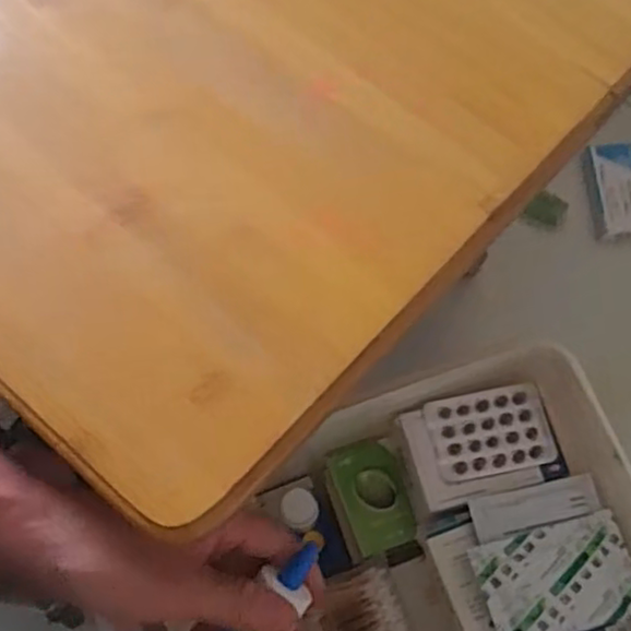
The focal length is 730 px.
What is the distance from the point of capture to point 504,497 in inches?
18.55

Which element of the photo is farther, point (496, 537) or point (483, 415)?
point (483, 415)

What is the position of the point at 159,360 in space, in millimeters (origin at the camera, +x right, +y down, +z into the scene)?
(-67, 22, 312)

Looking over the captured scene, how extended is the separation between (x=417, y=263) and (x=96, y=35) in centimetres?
20.1

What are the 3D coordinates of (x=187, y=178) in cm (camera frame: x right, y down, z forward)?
(-6.0, -6.0, 35.4)

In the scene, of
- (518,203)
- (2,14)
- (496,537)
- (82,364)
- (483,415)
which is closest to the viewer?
(82,364)

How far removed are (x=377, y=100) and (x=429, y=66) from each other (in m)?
0.031

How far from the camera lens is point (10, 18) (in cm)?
39.2

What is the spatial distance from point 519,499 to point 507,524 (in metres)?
0.019

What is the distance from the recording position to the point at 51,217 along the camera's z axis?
1.119 feet

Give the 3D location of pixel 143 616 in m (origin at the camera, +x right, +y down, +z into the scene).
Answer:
(-0.081, 0.143, 0.325)

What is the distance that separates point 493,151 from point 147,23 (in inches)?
7.21

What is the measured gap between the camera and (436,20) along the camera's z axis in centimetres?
38.9

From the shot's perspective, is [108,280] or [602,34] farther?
[602,34]

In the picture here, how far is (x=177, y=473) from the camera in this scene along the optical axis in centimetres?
28.9

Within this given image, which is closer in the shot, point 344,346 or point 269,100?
point 344,346

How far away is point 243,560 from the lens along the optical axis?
0.378 meters

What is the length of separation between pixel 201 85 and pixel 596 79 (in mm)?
188

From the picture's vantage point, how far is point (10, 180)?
34.7 cm

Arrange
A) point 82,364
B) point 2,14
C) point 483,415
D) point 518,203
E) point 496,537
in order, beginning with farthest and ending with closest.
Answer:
point 483,415
point 496,537
point 2,14
point 518,203
point 82,364

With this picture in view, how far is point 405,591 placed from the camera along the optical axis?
20.65 inches

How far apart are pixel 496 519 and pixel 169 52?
0.331 metres

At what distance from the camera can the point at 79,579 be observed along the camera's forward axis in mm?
312
